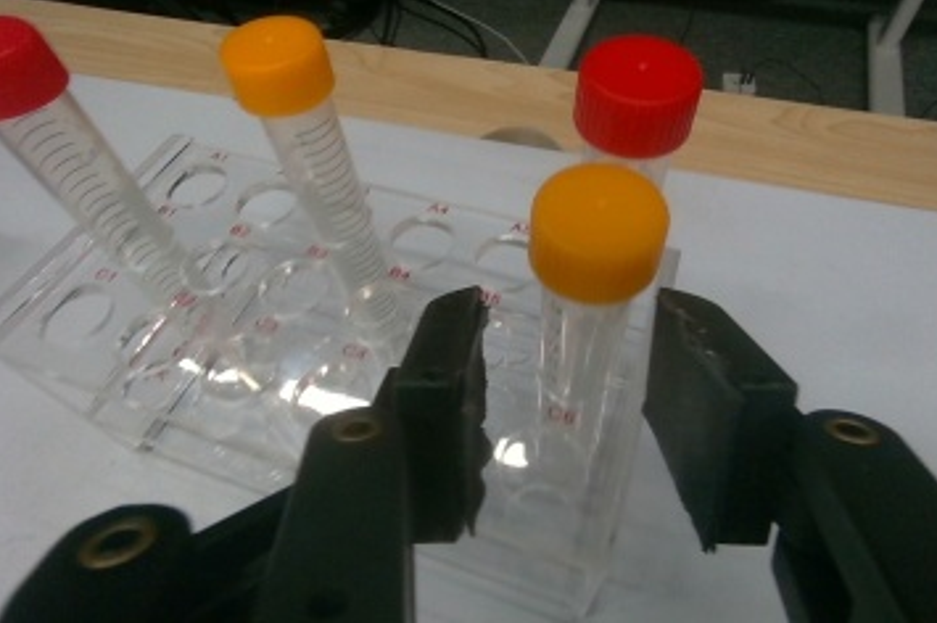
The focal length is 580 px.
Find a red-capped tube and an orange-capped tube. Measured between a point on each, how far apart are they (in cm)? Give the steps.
Red-capped tube: at (640, 98), depth ≈ 9.0 cm
Orange-capped tube: at (595, 273), depth ≈ 8.7 cm
Difference across the image ≈ 2.9 cm
Depth difference = 9.0 - 8.7 = 0.3 cm
Total distance = √(difference across the image² + depth difference²) = √(2.9² + 0.3²) = 2.9 cm
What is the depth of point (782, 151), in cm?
30.2
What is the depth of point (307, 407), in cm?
12.5
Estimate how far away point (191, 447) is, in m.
0.193
